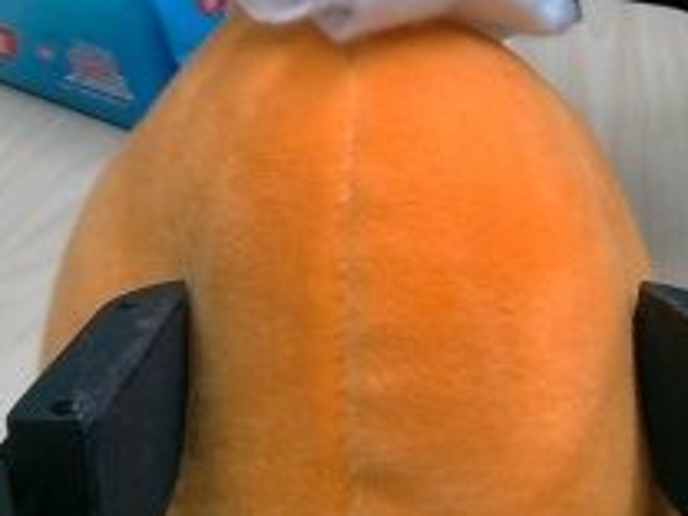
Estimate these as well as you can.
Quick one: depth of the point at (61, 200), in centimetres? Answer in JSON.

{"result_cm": 25.2}

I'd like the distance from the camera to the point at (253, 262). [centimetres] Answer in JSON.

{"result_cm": 8.4}

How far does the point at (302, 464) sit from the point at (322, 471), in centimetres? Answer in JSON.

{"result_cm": 0.2}

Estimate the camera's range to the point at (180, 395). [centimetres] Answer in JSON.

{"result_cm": 8.4}

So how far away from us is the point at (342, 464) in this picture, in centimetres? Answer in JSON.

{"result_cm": 7.4}

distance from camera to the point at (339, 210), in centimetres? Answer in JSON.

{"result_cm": 8.3}

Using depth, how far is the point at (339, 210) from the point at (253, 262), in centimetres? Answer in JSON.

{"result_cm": 1.2}

